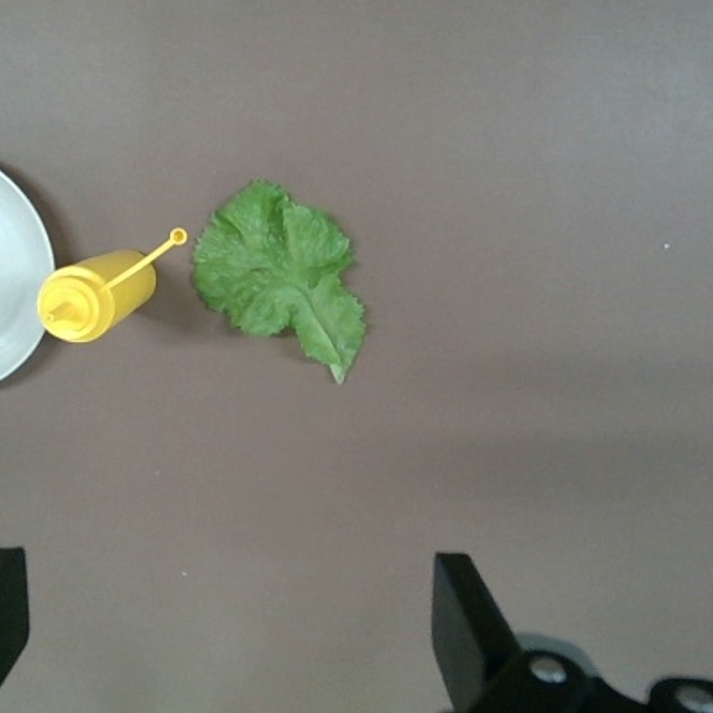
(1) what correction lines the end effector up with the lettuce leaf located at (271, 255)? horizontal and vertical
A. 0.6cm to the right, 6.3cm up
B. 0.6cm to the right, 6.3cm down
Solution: A.
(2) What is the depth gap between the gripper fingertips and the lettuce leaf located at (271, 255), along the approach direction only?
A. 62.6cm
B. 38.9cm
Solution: B.
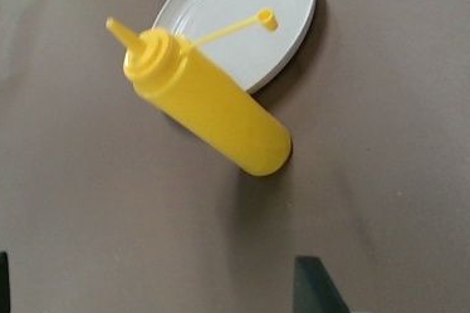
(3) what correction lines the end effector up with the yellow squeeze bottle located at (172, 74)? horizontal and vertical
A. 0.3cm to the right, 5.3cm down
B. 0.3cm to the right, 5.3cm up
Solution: B.
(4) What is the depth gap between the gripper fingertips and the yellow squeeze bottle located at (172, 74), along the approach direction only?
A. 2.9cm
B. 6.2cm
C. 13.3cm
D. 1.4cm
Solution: C.
